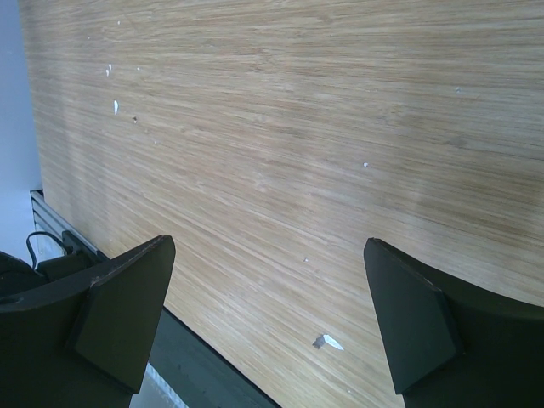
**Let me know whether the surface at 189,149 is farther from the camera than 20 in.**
No

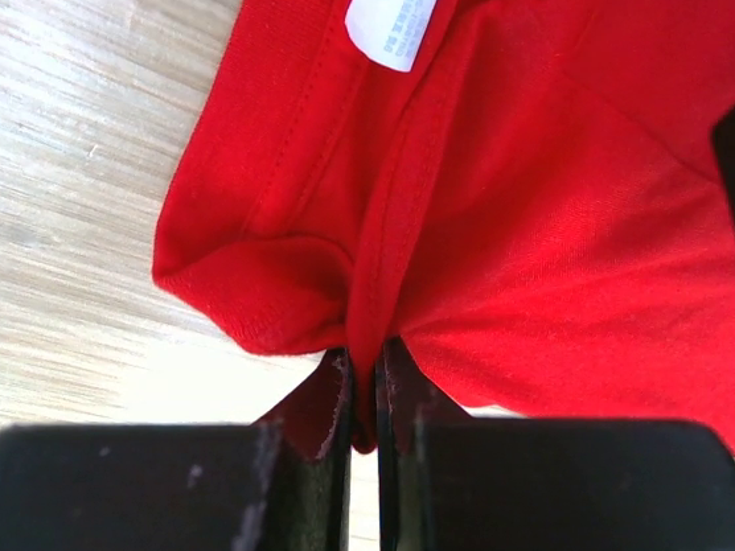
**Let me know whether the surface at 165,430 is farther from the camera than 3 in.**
No

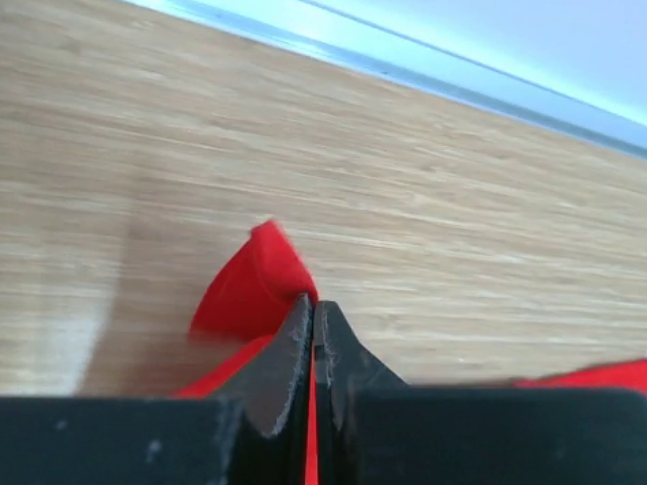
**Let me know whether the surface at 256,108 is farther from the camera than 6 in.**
Yes

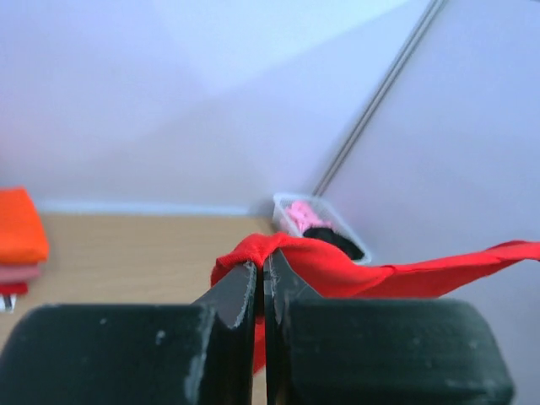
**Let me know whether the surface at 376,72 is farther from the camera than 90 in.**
No

